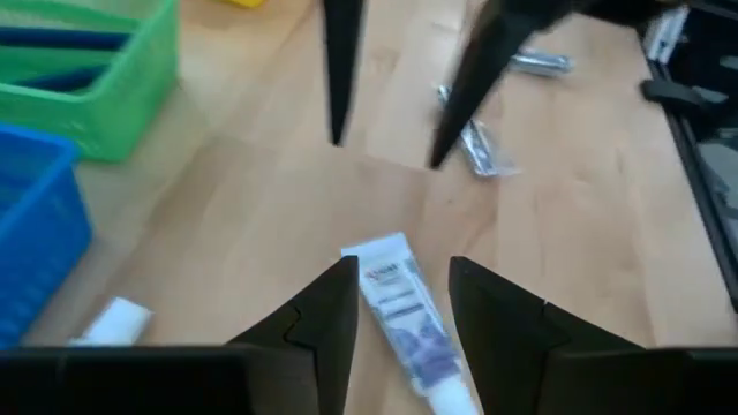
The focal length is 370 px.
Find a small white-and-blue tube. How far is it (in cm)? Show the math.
Location: (406, 314)
Opposite edges: (387, 343), (439, 317)
Apparent span = sqrt((439 - 387)^2 + (343 - 317)^2) = 58 px
Physical span ≈ 2.7 cm
Depth = focal length * physical span / apparent span = 370 * 2.7 / 58 = 17.2 cm
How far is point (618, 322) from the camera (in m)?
0.205
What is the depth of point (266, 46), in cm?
29.2
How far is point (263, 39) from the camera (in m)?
0.296
